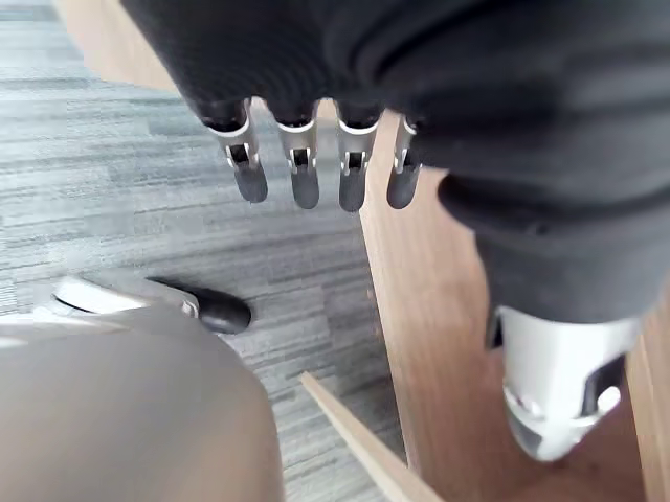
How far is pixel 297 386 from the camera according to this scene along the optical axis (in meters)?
0.601

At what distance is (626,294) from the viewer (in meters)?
0.045

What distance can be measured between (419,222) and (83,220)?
0.589 meters

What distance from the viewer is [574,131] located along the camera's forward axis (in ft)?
0.127

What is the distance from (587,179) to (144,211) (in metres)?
0.620

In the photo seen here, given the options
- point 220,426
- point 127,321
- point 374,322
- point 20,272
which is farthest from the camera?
point 374,322

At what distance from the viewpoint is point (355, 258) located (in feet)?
2.184

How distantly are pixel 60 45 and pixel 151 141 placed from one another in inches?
8.07

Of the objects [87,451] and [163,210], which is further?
[163,210]

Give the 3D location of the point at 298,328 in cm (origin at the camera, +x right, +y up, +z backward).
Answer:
(-8.6, -13.2, -61.1)

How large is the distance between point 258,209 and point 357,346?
0.337m

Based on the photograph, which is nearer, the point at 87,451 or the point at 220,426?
the point at 87,451

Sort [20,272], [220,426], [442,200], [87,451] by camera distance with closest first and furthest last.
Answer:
1. [442,200]
2. [87,451]
3. [220,426]
4. [20,272]

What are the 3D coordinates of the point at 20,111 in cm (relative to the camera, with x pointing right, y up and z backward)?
(-50.6, 23.4, -48.9)

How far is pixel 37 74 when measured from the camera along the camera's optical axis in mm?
501

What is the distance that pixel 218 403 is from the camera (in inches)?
5.51

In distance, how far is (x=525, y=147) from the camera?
0.142ft

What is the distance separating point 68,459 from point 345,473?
0.638m

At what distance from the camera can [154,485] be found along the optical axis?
0.316 ft

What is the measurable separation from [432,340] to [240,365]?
0.533 metres

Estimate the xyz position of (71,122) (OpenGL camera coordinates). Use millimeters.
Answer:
(-440, 223, -512)

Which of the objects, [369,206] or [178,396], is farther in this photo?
[369,206]

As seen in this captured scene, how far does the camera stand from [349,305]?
2.138ft
